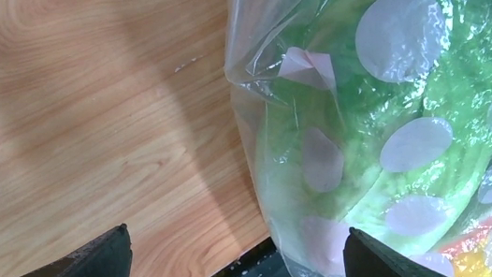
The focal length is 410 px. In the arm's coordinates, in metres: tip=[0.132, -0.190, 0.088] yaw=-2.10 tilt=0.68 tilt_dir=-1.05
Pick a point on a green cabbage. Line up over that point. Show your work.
Green cabbage: at (398, 82)
Where the gripper would land: (180, 177)
Offset right in the image ~ 0.046 m
Offset up in the image ~ 0.057 m
Image right, in the arm's axes = (cos(yaw), sin(yaw)) = (cos(-2.10), sin(-2.10)) = (-0.505, -0.863)
Image up, in the arm's axes = (-sin(yaw), cos(yaw)) = (0.863, -0.505)
Move = offset right * image right + offset up * image up = 0.046 * (-0.505, -0.863) + 0.057 * (0.863, -0.505) = (0.026, -0.068) m
Target = tip + move = (0.132, -0.190) + (0.026, -0.068) = (0.158, -0.258) m
Distance to move = sqrt(0.026**2 + (-0.068)**2) = 0.073 m
Lined up before the move (within 0.02 m)? 0.073 >= 0.02, so no
